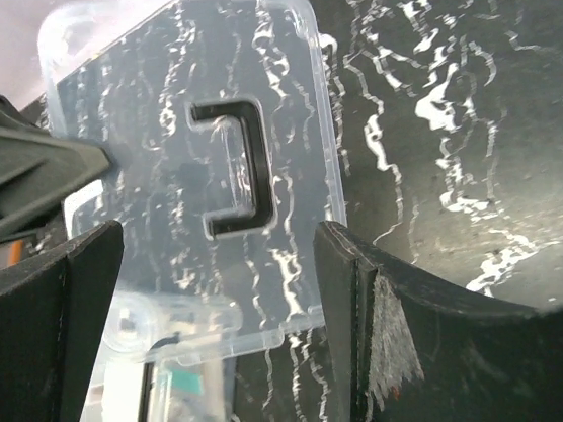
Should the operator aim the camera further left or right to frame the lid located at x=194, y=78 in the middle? left
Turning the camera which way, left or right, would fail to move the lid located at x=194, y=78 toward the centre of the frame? right
